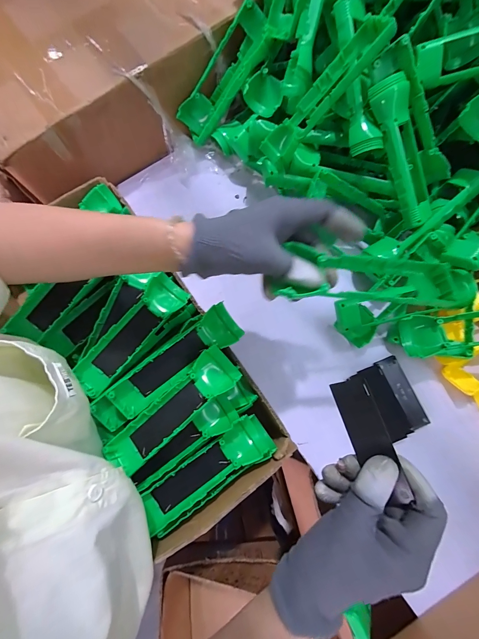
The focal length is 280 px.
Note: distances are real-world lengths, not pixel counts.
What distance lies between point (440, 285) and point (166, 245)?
25.1cm

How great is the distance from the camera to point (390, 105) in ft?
0.98

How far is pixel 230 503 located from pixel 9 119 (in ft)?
1.72

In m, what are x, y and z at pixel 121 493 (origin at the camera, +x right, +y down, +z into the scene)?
(-0.098, 0.144, 0.229)

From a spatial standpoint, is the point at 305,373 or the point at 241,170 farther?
the point at 241,170

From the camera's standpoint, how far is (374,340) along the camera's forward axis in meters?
0.39

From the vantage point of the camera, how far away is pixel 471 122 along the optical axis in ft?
0.98

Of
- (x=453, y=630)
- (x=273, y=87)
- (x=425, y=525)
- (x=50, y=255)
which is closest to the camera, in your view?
(x=425, y=525)

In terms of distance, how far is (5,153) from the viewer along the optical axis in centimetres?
32.9

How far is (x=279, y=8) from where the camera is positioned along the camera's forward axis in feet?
1.14

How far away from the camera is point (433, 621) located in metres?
0.30

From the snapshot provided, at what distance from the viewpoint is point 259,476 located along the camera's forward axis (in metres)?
0.33

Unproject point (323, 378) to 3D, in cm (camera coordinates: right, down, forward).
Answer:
(11.3, 8.0, 37.6)

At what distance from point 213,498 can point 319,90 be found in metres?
0.50

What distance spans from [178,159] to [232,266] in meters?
0.32

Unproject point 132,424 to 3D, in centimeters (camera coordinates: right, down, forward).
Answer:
(-11.7, 11.5, 30.4)

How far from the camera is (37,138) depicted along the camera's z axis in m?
0.33

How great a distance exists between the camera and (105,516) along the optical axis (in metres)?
0.21

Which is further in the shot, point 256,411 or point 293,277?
point 256,411

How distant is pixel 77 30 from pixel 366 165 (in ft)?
1.46

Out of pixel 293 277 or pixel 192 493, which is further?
pixel 192 493

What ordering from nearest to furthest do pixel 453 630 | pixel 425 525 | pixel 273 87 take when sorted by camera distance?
pixel 425 525 → pixel 453 630 → pixel 273 87

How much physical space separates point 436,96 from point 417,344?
30.7 centimetres
